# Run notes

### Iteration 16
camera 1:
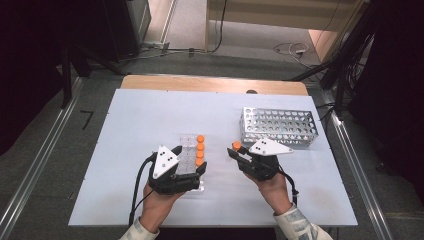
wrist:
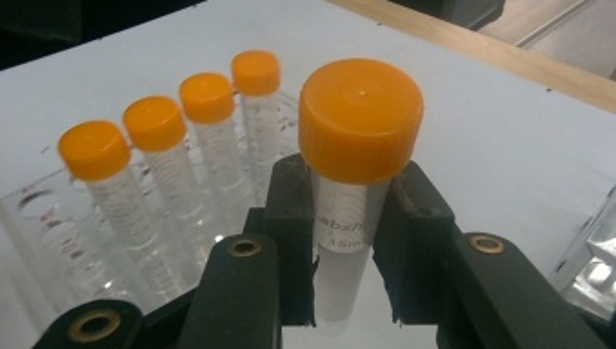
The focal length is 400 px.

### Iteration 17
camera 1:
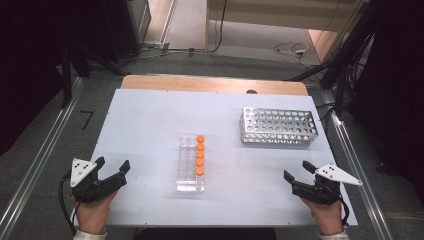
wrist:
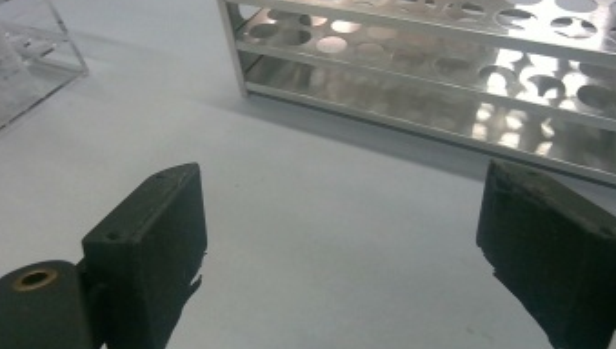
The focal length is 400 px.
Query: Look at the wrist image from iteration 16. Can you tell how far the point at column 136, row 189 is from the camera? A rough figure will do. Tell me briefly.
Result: Estimated at 6 in.
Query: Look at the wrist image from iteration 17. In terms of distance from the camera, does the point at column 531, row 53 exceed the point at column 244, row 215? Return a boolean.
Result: False
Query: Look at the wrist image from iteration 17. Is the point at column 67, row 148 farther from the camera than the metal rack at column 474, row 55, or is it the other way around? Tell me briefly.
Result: The point at column 67, row 148 lies farther out.
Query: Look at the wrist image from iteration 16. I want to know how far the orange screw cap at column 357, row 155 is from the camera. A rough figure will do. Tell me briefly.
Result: Roughly 2 in from the viewpoint.
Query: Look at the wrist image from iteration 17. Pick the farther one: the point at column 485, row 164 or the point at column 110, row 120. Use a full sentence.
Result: The point at column 110, row 120 is the more distant one.
